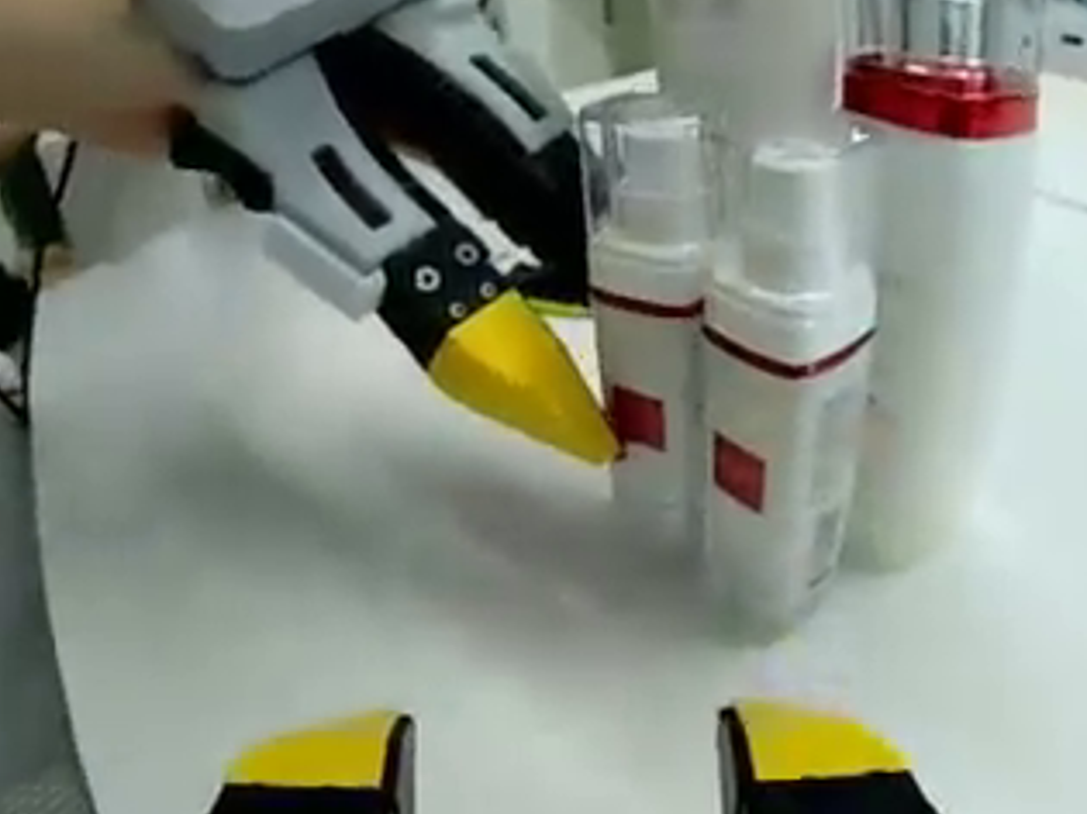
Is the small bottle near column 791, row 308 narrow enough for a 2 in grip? Yes.
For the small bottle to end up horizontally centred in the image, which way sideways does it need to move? left
